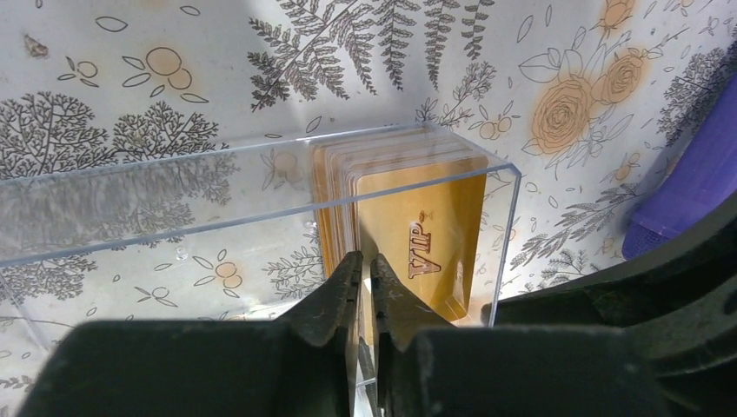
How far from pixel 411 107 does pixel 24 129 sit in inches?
5.87

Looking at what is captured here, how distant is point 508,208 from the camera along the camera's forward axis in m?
0.227

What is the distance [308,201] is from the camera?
0.591ft

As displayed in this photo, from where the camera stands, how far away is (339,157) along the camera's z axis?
0.491ft

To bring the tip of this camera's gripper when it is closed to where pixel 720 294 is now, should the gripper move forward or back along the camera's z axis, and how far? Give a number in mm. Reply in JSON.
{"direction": "back", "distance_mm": 67}

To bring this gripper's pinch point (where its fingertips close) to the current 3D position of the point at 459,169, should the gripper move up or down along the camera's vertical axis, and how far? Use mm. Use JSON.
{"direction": "up", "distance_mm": 35}

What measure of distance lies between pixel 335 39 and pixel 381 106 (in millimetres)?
35

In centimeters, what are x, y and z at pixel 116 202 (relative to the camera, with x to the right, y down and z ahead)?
(-10.4, -0.4, 15.1)

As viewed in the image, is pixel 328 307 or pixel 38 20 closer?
pixel 328 307

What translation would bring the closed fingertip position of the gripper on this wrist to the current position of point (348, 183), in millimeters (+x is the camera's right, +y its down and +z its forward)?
(-6, -29, -13)

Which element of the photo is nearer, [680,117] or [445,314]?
[445,314]

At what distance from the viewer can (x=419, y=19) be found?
157 millimetres

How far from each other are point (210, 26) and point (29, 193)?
0.093m

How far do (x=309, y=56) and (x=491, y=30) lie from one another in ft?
0.278

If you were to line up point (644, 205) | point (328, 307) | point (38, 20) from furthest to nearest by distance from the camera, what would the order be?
point (644, 205) > point (38, 20) > point (328, 307)

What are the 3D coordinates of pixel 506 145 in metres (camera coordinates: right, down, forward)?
(0.074, -0.037, 0.204)

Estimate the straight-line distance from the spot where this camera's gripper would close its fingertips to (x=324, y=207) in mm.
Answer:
30

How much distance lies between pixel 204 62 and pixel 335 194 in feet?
0.228

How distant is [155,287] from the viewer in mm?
175

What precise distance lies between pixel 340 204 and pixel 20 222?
124 millimetres

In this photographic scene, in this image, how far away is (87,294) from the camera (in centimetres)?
16.6

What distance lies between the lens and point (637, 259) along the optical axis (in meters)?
0.133

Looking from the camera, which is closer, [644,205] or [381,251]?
[381,251]

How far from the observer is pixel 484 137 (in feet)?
0.644

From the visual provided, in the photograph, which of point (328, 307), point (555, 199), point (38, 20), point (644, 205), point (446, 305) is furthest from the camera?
point (644, 205)

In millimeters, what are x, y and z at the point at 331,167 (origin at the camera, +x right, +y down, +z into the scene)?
(-16, -18, 152)

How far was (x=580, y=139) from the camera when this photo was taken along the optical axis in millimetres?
220
